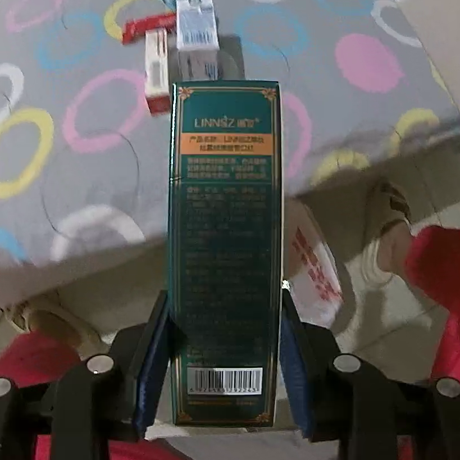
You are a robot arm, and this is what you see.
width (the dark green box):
3 cm
